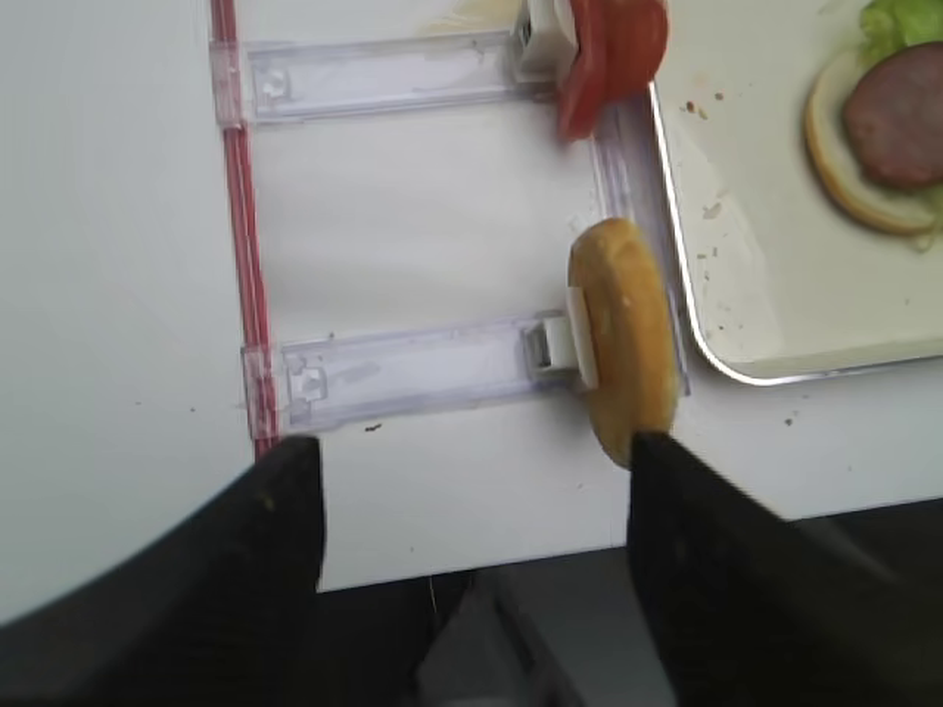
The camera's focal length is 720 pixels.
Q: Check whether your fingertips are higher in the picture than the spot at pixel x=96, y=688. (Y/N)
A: Y
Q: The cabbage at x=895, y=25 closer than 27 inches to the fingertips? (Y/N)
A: Y
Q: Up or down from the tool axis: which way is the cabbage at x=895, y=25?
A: up
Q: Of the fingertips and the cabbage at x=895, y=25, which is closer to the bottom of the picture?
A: the fingertips
